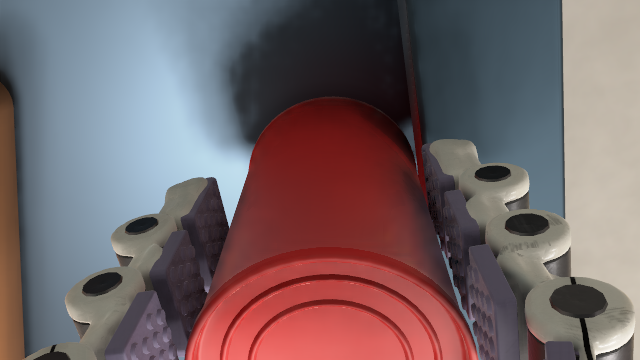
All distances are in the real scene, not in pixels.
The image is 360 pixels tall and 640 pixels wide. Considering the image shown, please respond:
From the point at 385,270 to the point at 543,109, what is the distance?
0.280 ft

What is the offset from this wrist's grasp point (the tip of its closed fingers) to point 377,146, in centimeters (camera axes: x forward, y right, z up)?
(1.6, 1.5, 2.1)

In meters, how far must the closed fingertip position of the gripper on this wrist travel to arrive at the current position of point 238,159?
0.07

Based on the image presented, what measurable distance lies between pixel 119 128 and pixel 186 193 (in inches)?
2.51

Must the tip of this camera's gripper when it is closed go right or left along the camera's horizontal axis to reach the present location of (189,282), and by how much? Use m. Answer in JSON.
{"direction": "left", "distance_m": 0.029}

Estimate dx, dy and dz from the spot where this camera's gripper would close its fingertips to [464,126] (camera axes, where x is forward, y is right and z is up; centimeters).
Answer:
(2.0, 4.0, 2.7)

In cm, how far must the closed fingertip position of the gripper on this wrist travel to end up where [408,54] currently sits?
5.8

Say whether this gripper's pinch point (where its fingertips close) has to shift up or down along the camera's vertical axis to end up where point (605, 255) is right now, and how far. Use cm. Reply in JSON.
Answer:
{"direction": "down", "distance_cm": 14.4}

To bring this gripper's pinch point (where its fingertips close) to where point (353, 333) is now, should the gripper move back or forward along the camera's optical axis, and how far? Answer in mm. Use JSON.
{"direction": "back", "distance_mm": 32}

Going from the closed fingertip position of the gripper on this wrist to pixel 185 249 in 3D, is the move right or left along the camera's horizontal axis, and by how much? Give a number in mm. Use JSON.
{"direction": "left", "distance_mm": 30}

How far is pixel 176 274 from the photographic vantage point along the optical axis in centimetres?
12.5

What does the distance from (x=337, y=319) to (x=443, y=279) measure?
0.90 inches

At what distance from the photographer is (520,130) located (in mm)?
169

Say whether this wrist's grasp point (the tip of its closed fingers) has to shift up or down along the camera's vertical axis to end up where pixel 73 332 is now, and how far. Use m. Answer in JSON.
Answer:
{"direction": "down", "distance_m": 0.048}

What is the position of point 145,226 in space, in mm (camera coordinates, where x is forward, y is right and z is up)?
(138, -40, -11)

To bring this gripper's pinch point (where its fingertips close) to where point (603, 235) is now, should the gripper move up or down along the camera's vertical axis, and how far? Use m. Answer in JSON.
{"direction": "down", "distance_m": 0.101}

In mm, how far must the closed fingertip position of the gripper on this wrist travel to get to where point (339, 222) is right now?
31

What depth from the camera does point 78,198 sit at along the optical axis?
0.21 m

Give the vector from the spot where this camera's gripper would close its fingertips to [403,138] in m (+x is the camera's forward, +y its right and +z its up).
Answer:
(0.049, 0.027, 0.026)

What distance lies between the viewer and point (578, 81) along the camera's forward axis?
1103 mm
